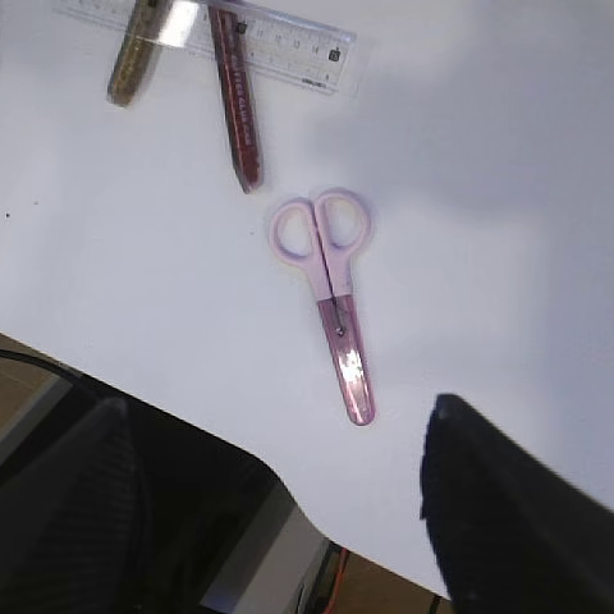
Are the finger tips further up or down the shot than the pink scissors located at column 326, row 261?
down

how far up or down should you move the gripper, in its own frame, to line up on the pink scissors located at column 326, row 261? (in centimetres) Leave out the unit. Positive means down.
+5.1

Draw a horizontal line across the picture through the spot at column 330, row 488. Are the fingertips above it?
yes

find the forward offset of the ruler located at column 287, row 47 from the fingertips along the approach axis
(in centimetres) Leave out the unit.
24.5

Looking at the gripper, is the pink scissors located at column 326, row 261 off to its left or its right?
right

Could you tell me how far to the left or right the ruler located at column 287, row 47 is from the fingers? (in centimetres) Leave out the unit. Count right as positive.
+1.2

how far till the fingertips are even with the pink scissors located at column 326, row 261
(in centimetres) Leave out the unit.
19.8

